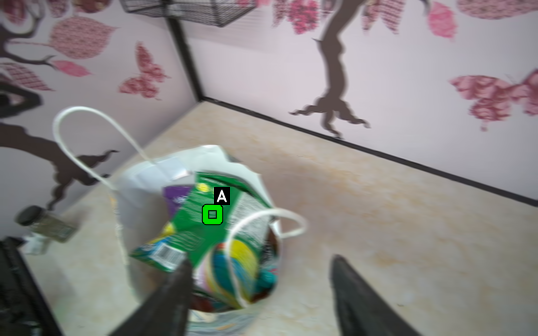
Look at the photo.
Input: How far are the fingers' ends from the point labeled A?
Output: 155 millimetres.
